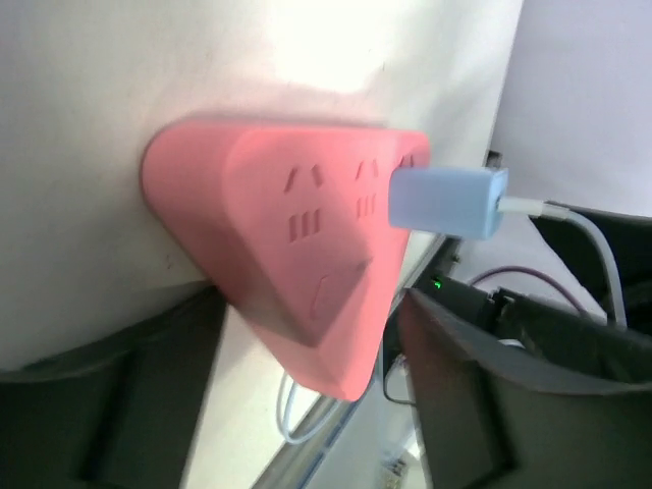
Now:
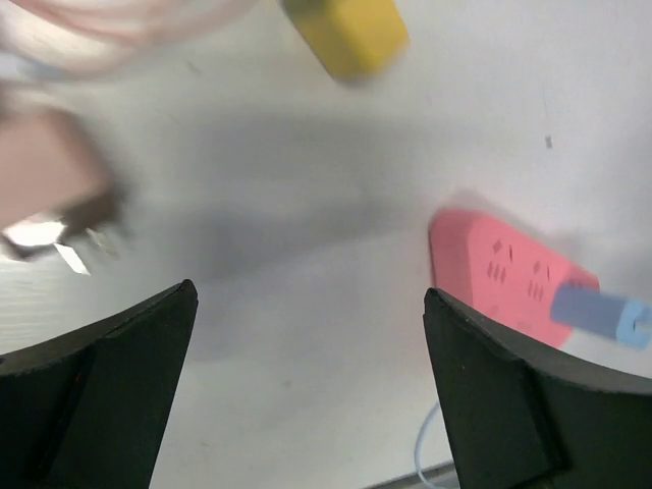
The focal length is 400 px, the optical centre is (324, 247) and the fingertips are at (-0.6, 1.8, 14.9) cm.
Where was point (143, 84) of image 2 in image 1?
out of view
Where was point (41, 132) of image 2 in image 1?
out of view
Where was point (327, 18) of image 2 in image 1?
out of view
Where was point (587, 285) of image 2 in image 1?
[418, 154]
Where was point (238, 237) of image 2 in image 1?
out of view
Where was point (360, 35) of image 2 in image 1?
out of view
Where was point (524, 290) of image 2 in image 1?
[352, 218]
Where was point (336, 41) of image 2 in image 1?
out of view
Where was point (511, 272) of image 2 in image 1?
[329, 208]
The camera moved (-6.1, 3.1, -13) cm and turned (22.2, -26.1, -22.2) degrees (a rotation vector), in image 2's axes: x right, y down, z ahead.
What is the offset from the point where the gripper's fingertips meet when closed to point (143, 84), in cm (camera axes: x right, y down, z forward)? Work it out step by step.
Match in image 1: out of view, so can't triangulate
Estimated depth ≈ 16.5 cm
Right of the camera ≈ -7.6 cm
Down from the camera ≈ -6.8 cm
Offset = (right, down, depth) − fingertips = (-7.6, -6.8, 16.5) − (-0.6, 1.8, 14.9) = (-7.0, -8.6, 1.6) cm
If I closed now, would that point be between the fingertips? no
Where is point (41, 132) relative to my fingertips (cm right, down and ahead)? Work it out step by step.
Match in image 1: out of view, so can't triangulate
Estimated depth ≈ 13.6 cm
Right of the camera ≈ -9.8 cm
Down from the camera ≈ -3.9 cm
Offset = (right, down, depth) − fingertips = (-9.8, -3.9, 13.6) − (-0.6, 1.8, 14.9) = (-9.2, -5.7, -1.3) cm
If I closed now, would that point be between the fingertips? no
